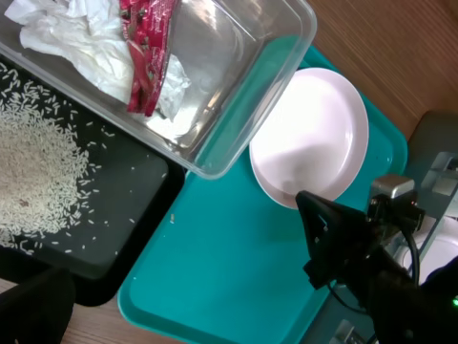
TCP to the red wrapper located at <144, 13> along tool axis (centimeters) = 24.8
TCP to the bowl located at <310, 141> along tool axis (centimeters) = 33.1
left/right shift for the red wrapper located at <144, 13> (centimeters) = 7.3 to the left
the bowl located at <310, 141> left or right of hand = right
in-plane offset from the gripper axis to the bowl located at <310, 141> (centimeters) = 11.9 to the right, then 7.7 down
